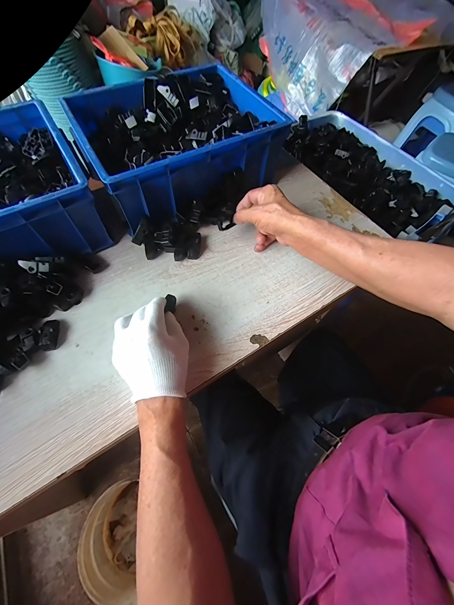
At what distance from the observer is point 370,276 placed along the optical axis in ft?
1.085

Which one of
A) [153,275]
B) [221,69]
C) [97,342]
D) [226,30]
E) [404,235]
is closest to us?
[97,342]

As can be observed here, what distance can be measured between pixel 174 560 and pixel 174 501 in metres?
0.043

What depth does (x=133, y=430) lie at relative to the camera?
0.321m

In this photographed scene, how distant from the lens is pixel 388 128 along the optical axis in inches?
69.11

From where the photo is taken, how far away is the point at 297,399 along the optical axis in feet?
2.880

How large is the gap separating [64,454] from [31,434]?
0.162 ft

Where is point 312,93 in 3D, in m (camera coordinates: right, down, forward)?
(0.398, -0.970, 1.164)

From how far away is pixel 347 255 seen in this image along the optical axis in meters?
0.337

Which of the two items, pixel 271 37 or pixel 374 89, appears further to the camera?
pixel 374 89

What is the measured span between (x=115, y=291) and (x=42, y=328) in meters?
0.113

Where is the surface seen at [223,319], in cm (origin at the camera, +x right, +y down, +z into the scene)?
(-0.5, 2.8, 39.9)

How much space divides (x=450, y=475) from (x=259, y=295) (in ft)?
0.963

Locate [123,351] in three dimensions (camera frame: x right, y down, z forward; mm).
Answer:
(-130, 62, 314)

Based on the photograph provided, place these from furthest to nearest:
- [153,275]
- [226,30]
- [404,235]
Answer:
1. [226,30]
2. [404,235]
3. [153,275]

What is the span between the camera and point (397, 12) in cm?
104.3

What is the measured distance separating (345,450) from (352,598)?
0.412 feet

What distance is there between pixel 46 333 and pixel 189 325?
0.203m

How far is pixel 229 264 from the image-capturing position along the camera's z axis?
1.472 ft

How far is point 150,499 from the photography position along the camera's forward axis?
259mm

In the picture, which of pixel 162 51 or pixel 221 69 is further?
pixel 162 51

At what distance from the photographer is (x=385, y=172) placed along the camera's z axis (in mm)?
732

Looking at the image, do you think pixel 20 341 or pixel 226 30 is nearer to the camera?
pixel 20 341
